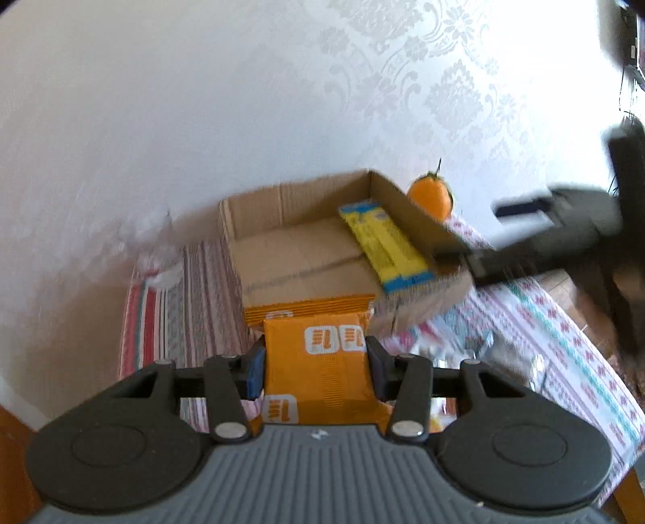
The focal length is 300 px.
camera to the spot at column 540, row 349 longer than camera to the orange wrapped snack packet @ column 319, row 363? Yep
Can you estimate how far the orange wrapped snack packet @ column 319, row 363 is from the spot at column 98, row 350, in m? About 0.591 m, straight-line.
Of the two, the spot at column 326, row 438 and the spot at column 381, row 138, which is closest to the camera? the spot at column 326, row 438
Compare the depth of the spot at column 167, row 73 and the spot at column 563, row 220. Which is farther? I think the spot at column 167, row 73.
the depth at the spot at column 275, row 65, in m? Approximately 0.332 m.
Quick one: depth of the spot at column 98, row 350, in m? Looks like 0.479 m.
What distance separates the spot at column 563, row 220 from the spot at column 275, row 65, in m? Straight line: 0.374 m.
